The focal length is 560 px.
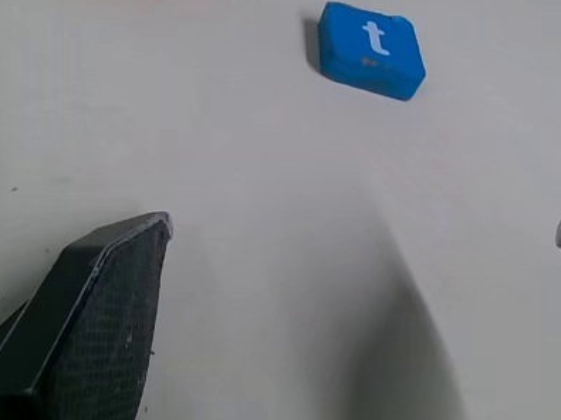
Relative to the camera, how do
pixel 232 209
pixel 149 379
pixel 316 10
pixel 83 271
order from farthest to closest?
pixel 316 10 > pixel 232 209 > pixel 149 379 > pixel 83 271

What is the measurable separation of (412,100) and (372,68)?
1.05 inches

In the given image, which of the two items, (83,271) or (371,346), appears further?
(371,346)

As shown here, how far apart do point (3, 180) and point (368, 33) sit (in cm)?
12.9

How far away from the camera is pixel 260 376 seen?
0.353 ft

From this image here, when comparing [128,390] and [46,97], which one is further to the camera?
[46,97]

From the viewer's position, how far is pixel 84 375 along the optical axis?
0.212ft

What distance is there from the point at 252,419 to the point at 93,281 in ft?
0.16

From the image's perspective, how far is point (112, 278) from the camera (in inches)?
2.92

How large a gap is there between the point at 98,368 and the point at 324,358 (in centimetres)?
5.8

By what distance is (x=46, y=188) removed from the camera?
11.7 centimetres

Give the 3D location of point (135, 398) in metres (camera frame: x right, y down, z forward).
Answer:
(-0.021, 0.028, 0.083)

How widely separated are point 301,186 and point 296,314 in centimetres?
3.9

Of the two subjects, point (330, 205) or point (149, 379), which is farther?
point (330, 205)

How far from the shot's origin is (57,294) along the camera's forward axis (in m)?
0.07

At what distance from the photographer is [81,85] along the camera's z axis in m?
0.14

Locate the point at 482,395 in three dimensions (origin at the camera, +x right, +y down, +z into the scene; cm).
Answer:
(4.5, 4.1, 12.6)

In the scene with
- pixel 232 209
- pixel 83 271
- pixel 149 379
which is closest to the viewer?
pixel 83 271

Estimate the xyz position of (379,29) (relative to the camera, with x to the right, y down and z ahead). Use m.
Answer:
(0.035, -0.064, 0.196)

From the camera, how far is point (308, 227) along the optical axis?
13.9 cm

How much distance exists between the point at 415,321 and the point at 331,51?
0.09 m

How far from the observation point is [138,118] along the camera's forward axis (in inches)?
5.52

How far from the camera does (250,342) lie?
111mm
